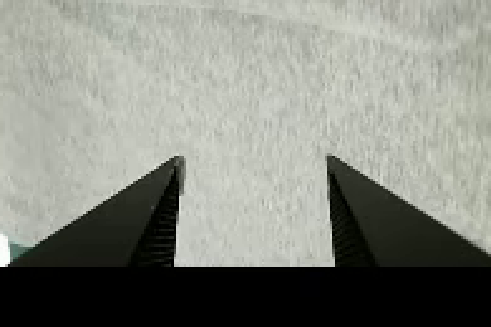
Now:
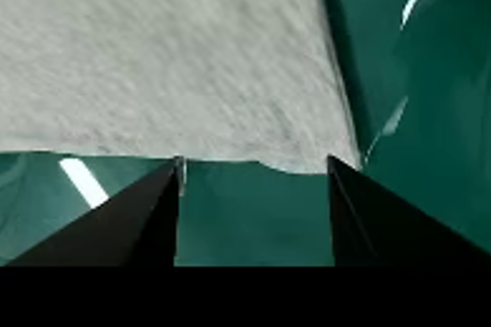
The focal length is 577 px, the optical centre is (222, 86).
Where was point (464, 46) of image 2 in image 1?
out of view
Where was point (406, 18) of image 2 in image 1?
out of view
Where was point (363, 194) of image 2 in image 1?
on the gripper
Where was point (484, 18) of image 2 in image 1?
out of view
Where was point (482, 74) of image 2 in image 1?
out of view
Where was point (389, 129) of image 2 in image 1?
out of view
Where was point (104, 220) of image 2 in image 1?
on the gripper
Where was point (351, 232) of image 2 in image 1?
on the gripper
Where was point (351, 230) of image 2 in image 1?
on the gripper
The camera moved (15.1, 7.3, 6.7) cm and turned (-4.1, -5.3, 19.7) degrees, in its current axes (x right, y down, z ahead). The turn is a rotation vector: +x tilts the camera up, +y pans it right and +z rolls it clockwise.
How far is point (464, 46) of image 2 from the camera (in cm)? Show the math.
In image 1: out of view, so can't triangulate
Depth ≈ 21.1 cm
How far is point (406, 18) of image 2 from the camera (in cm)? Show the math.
In image 1: out of view, so can't triangulate
Depth ≈ 21.2 cm
